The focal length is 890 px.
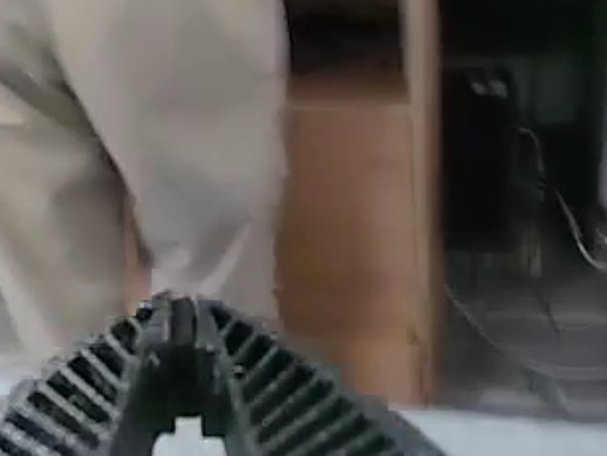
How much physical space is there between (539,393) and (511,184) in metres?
0.419

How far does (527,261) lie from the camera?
166.7 cm

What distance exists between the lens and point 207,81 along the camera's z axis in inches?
28.35

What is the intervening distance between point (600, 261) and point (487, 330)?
26.2 centimetres

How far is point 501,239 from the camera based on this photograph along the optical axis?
5.604ft

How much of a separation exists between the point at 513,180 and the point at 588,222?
0.557 feet

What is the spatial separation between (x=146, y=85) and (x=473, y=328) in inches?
38.93

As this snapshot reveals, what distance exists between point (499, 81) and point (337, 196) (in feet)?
1.549

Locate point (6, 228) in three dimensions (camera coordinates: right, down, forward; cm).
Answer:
(-27.2, 0.0, 81.0)

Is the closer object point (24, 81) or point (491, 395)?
point (24, 81)

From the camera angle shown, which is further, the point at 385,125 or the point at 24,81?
the point at 385,125

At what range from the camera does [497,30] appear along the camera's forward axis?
1539 millimetres

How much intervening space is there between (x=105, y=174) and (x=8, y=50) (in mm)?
165

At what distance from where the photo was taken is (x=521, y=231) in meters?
1.729

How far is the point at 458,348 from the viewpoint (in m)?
1.522

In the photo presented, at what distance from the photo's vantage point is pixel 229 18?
0.697 meters

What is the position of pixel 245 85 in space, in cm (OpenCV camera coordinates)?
(-4.9, -11.9, 74.2)

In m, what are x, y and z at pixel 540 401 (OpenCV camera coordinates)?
(0.361, 0.263, 1.420)

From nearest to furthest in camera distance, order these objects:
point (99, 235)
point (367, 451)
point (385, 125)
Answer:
point (367, 451)
point (99, 235)
point (385, 125)

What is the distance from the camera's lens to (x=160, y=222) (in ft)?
2.632

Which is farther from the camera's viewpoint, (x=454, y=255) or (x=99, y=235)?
(x=454, y=255)

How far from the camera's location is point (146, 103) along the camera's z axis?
70.6cm

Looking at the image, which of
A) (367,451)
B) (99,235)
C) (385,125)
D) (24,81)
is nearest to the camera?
(367,451)
